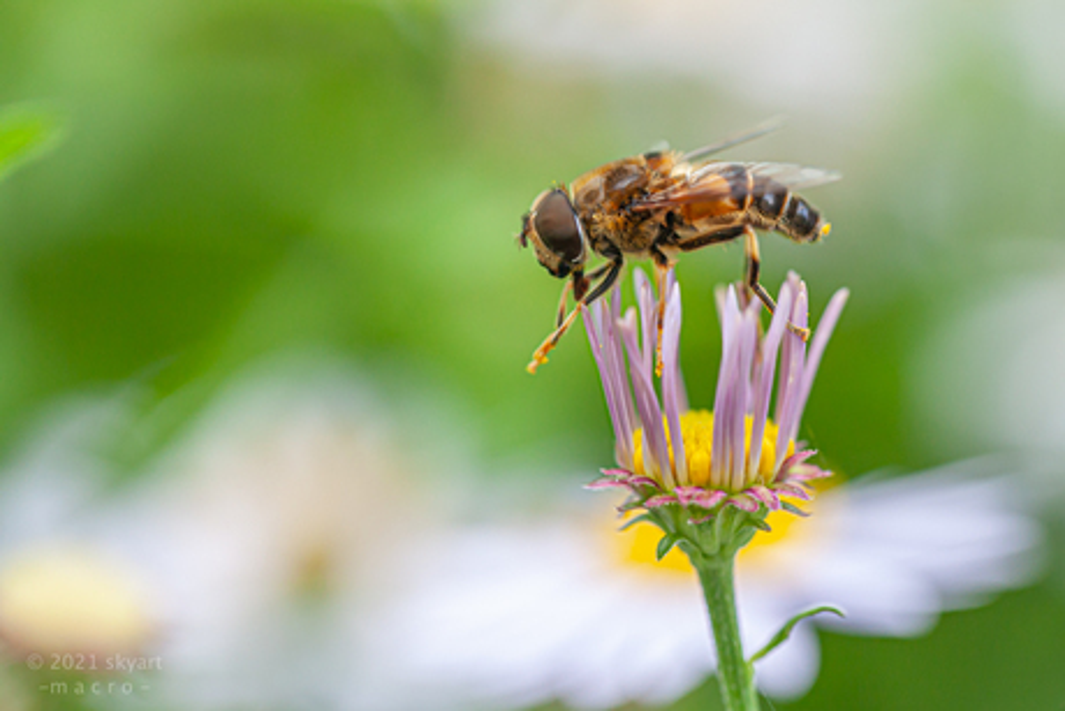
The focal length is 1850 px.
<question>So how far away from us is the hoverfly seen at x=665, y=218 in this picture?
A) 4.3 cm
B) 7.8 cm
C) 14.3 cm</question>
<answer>B</answer>
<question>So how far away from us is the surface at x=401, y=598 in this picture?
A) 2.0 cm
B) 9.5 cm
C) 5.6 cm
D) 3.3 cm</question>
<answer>B</answer>
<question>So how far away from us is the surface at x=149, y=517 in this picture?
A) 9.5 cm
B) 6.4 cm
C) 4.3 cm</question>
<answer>A</answer>
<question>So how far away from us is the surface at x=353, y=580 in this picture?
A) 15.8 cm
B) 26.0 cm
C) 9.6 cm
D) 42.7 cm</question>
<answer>C</answer>
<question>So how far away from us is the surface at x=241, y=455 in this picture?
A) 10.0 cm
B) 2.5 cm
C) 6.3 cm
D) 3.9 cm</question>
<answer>A</answer>
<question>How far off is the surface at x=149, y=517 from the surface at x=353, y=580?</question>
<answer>1.1 cm</answer>
